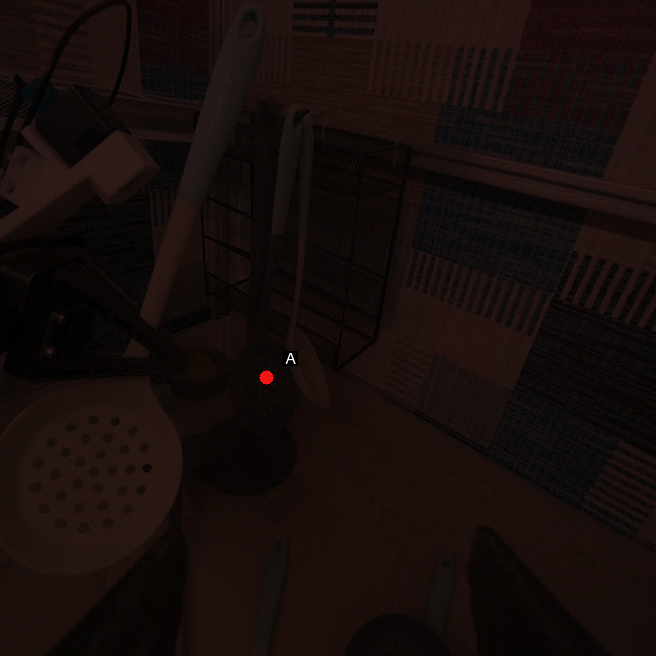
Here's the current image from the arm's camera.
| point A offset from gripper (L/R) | left by 0.08 m |
